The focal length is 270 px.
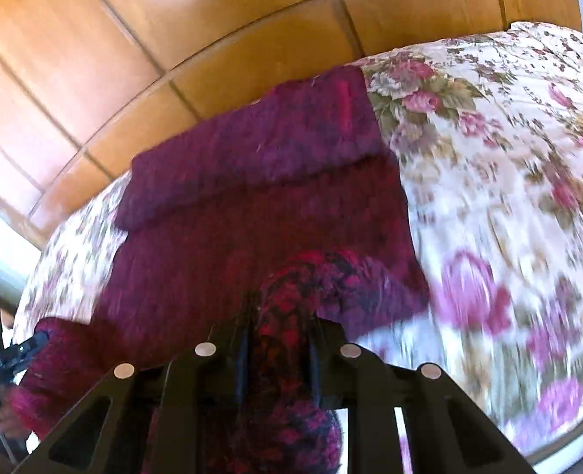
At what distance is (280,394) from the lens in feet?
0.282

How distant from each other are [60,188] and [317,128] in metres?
1.001

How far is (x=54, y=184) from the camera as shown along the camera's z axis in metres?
0.697

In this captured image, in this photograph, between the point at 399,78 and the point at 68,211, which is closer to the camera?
the point at 399,78

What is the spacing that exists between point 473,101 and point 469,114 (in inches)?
1.31

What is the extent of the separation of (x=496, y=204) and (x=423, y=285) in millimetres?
103

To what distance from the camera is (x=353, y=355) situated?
7.8 centimetres

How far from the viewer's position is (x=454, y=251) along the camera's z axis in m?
0.172

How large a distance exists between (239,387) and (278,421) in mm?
29

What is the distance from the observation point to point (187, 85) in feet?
1.615

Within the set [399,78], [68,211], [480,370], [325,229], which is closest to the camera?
[480,370]

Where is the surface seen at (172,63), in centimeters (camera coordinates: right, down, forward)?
(-24.7, -37.2, 44.4)

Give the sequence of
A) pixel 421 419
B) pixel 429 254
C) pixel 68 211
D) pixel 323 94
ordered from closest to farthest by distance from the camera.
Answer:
pixel 421 419 → pixel 429 254 → pixel 323 94 → pixel 68 211

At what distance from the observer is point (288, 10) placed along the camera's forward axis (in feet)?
1.212

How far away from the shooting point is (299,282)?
0.373ft

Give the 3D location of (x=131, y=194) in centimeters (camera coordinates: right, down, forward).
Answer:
(-24.8, -6.7, 36.0)

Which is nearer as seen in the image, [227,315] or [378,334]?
[378,334]

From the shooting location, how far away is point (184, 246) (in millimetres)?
280

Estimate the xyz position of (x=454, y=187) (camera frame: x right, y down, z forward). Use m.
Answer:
(0.144, -0.043, 0.202)

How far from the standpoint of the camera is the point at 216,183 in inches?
11.53

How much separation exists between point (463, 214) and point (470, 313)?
82 mm

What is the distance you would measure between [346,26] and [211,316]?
1.760 feet

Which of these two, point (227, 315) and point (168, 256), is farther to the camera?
point (168, 256)
